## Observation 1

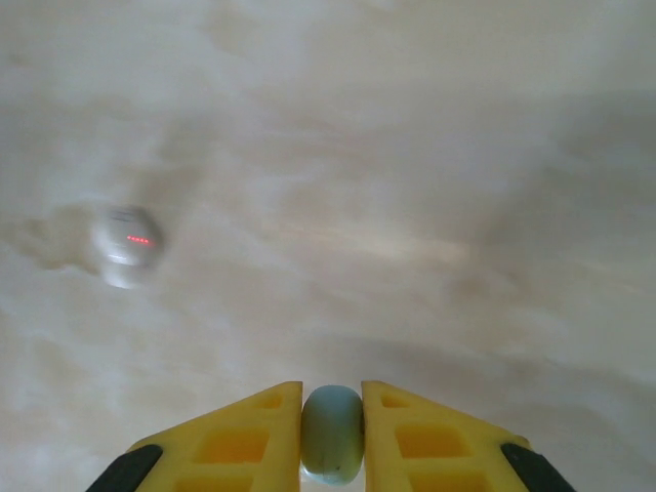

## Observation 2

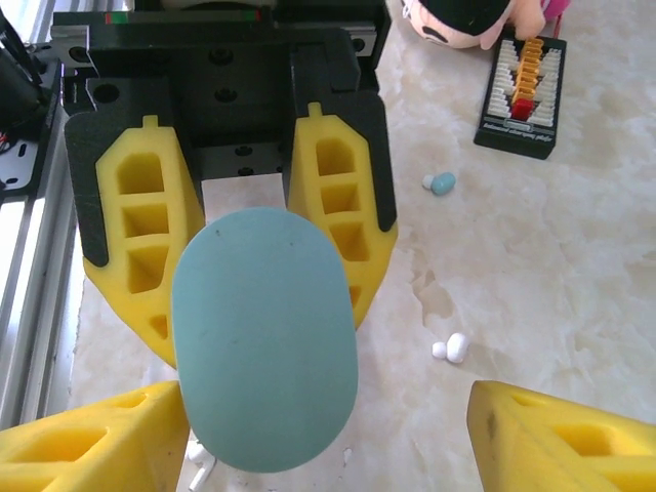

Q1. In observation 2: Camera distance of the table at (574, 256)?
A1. Its depth is about 321 mm.

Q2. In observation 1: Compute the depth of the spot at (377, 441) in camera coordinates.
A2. I'd say 65 mm.

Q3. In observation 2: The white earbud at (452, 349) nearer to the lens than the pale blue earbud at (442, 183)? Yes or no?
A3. yes

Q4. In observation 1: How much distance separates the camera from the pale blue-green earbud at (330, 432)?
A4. Approximately 83 mm.

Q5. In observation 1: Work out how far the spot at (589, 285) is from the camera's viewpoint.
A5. Roughly 93 mm.

